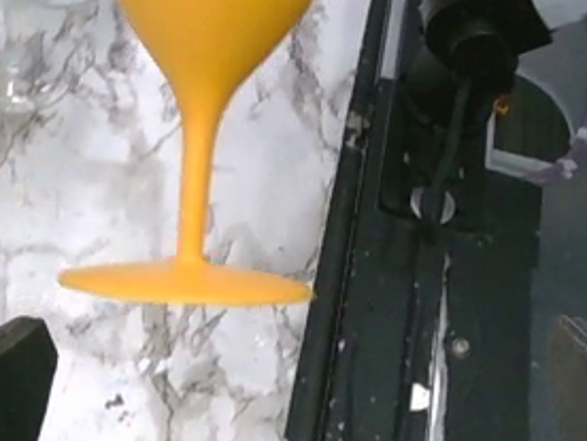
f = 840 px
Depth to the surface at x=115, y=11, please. Roughly 22.5 inches.
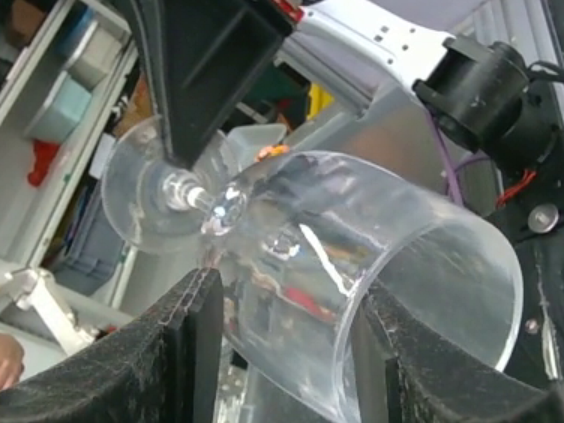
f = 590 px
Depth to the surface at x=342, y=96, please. Roughly 35.2 inches.
